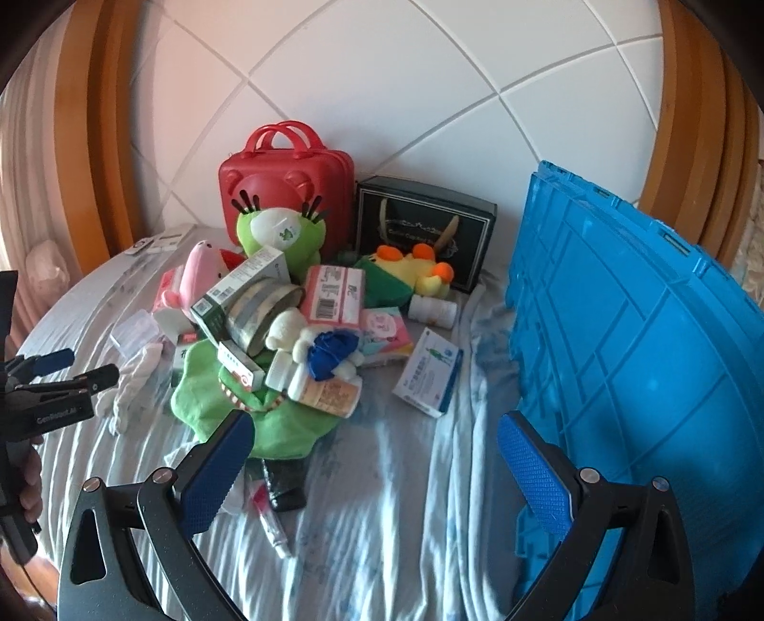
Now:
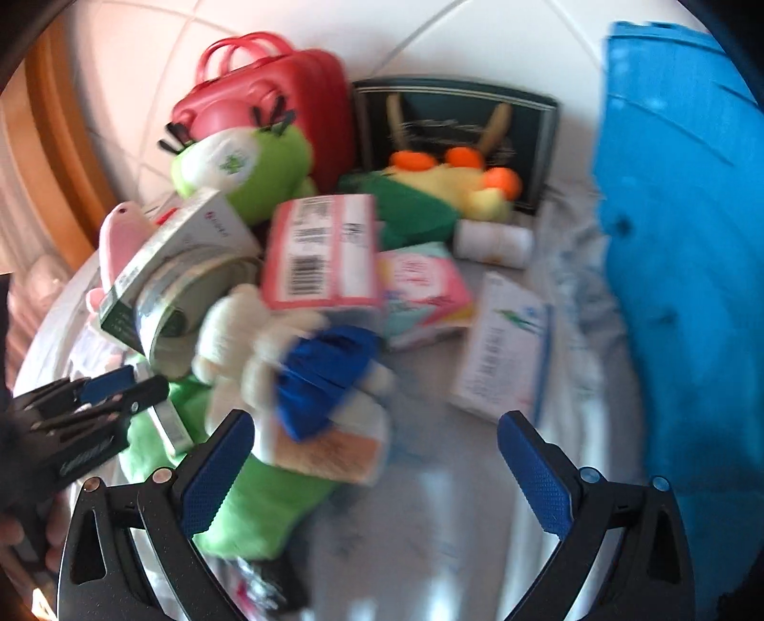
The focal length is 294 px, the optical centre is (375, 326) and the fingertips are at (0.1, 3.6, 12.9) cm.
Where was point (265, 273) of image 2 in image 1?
[305, 304]
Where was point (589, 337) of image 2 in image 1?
[487, 371]
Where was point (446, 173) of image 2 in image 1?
[409, 263]
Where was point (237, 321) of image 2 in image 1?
[292, 321]
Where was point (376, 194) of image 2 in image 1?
[365, 271]
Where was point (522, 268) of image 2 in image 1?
[450, 328]
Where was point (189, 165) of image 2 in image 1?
[256, 227]
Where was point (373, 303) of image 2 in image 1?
[359, 330]
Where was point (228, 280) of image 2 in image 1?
[286, 303]
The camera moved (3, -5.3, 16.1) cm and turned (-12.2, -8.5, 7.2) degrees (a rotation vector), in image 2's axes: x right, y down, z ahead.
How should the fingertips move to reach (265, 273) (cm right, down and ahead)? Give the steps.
Match in image 1: (305, 304)
Lens distortion: small
Without the rotation = (305, 304) rotated by (12.2, 8.5, -7.2) degrees = (342, 247)
Parallax in x = 342 - 265 = 77 px
Pixels from centre = 342 - 375 = -33 px
Depth = (focal length · move right - pixels from centre · move ahead) / parallax = (294 · 3 - (-33) · 16.1) / 77 = (882 - (-531.3)) / 77 = 1413.3 / 77 = 18.4 cm
Right of the camera ≈ -7.3 cm
Down from the camera ≈ -3.5 cm
Offset = (right, down, depth) - fingertips = (-7.3, -3.5, 18.4) - (0.1, 3.6, 12.9) = (-7.4, -7.1, 5.5) cm
Between the fingers? no
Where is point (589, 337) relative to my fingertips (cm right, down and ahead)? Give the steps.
Match in image 1: (487, 371)
Lens distortion: too large to triangulate
Estimated depth ≈ 22.2 cm
Right of the camera ≈ 20.1 cm
Down from the camera ≈ 1.0 cm
Offset = (right, down, depth) - fingertips = (20.1, 1.0, 22.2) - (0.1, 3.6, 12.9) = (20.0, -2.6, 9.3) cm
Between the fingers? no
